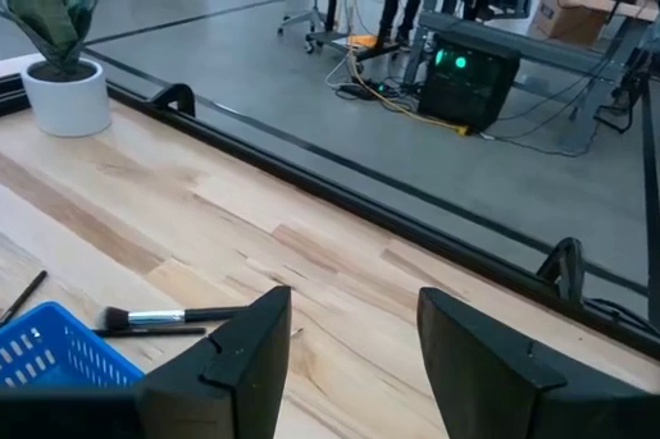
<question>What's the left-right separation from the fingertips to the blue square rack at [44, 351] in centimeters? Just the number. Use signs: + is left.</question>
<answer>21.4</answer>
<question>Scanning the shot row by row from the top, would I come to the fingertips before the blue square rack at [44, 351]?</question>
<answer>yes</answer>
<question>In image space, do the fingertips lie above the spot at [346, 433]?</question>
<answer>yes</answer>
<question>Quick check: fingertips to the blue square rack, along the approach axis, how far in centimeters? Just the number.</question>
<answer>16.1</answer>
